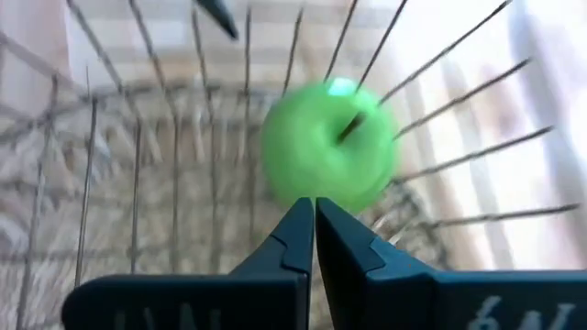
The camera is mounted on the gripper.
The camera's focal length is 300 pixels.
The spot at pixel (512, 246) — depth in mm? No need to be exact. 232 millimeters
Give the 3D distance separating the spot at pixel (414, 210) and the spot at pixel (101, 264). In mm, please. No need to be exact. 219 millimeters
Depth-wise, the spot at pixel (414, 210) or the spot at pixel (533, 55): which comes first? the spot at pixel (414, 210)
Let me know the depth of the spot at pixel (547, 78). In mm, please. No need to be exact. 285 millimeters
